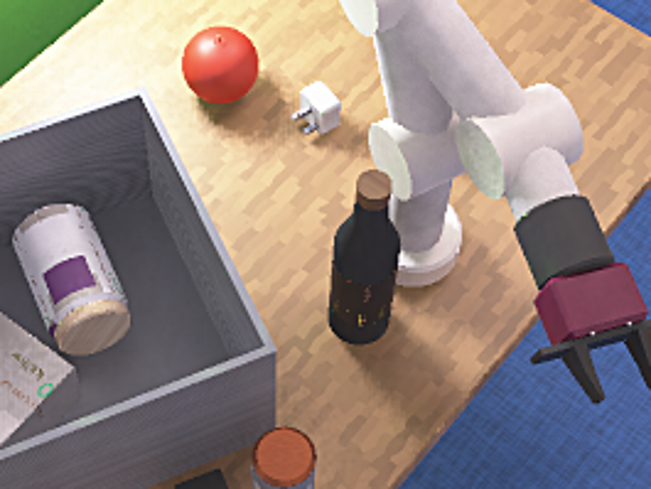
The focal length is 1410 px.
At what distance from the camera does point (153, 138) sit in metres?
1.307

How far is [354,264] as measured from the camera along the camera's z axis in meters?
1.233

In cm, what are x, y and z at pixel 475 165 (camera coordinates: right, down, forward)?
(12.8, -6.7, 120.2)

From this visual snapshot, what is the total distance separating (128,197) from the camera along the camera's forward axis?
141.7 centimetres

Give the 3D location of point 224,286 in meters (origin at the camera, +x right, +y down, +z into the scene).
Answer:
(-0.088, 0.037, 1.232)

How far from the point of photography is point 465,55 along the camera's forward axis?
1.160m

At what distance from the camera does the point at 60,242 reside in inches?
51.48

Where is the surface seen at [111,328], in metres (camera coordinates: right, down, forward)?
(-0.199, 0.078, 1.305)

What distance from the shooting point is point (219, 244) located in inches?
47.55

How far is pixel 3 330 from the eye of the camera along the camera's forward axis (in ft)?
4.184

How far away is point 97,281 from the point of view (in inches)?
50.83

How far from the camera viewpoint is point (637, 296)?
1133 mm

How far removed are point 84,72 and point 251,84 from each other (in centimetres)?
18.9
